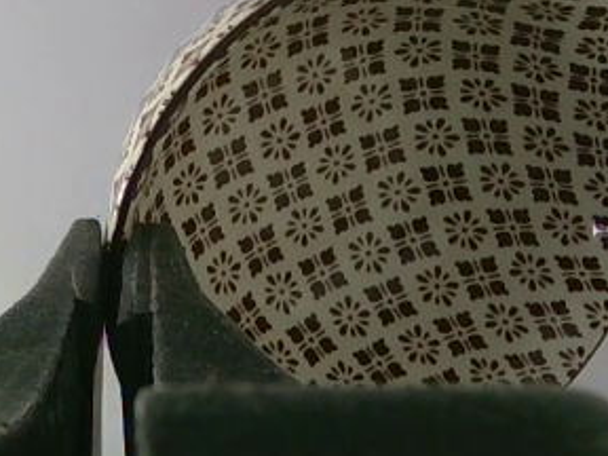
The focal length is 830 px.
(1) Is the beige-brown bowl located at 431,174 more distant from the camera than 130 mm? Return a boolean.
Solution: true
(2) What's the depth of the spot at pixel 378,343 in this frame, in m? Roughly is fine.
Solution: The camera is 0.20 m from the spot at pixel 378,343.
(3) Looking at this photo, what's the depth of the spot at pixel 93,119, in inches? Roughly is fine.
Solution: 24 in, roughly.
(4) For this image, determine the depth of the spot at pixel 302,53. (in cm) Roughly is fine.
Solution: I'd say 18 cm.
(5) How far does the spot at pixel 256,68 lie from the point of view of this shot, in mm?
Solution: Looks like 179 mm.
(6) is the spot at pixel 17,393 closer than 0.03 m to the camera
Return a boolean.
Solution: false
